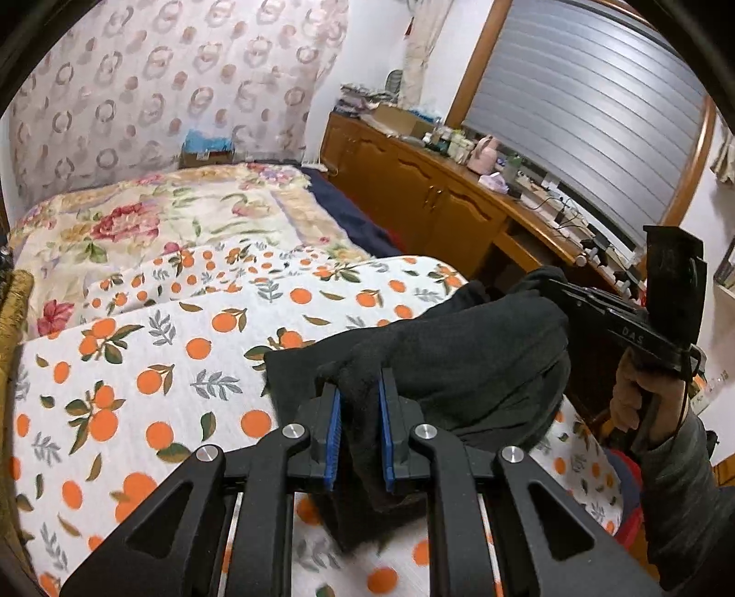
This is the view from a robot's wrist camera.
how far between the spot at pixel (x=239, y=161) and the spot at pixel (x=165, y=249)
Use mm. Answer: 1291 mm.
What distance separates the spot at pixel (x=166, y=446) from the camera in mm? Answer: 140 mm.
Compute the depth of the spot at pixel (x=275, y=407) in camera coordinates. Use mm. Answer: 187 mm.
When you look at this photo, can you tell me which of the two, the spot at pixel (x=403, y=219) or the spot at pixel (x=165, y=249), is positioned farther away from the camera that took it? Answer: The spot at pixel (x=403, y=219).
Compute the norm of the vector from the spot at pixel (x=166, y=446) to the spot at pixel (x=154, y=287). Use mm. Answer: 412 mm.
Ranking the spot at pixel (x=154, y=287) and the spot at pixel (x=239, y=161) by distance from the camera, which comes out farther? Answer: The spot at pixel (x=239, y=161).
